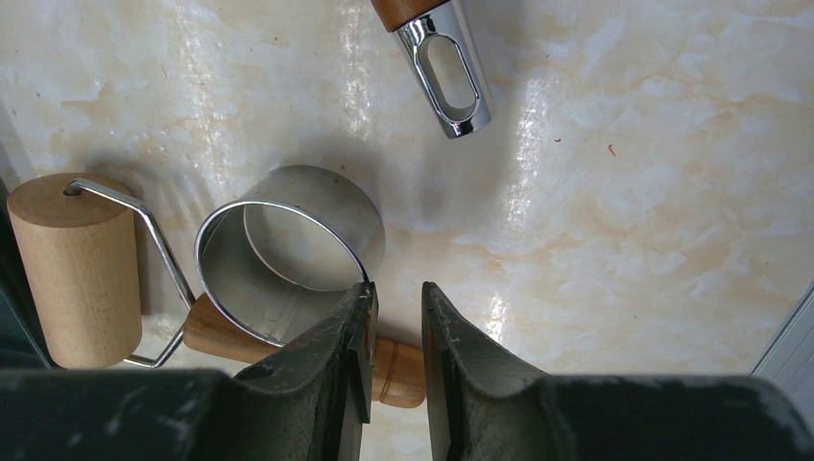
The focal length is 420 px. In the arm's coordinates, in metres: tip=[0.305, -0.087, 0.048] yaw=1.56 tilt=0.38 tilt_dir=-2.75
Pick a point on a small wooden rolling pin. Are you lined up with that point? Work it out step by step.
Small wooden rolling pin: pixel (213, 336)
Spot straight below the gripper: (410, 240)
Error right in the picture ≈ -0.086 m
Error up in the picture ≈ -0.043 m
Picture right, in the arm's axes = (cos(yaw), sin(yaw)) = (cos(1.56), sin(1.56)) = (0.011, 1.000)
Picture up, in the arm's axes = (-sin(yaw), cos(yaw)) = (-1.000, 0.011)
Move = error right × picture right + error up × picture up = -0.086 × (0.011, 1.000) + (-0.043) × (-1.000, 0.011) = (0.042, -0.086) m
New position = tip + move = (0.305, -0.087) + (0.042, -0.086) = (0.347, -0.173) m
Length of the move = √(0.042² + (-0.086)²) = 0.096 m
Lined up (within 0.02 m)? 0.096 ≥ 0.02, so no
